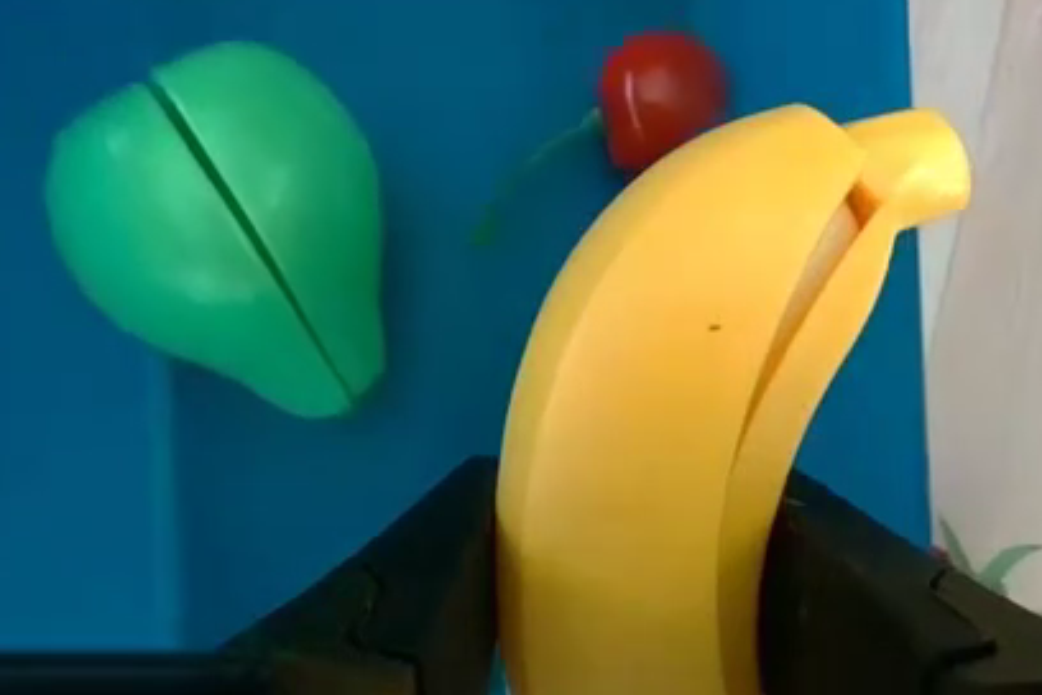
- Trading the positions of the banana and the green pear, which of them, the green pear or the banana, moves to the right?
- The green pear.
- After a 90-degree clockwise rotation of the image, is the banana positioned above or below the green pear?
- Below.
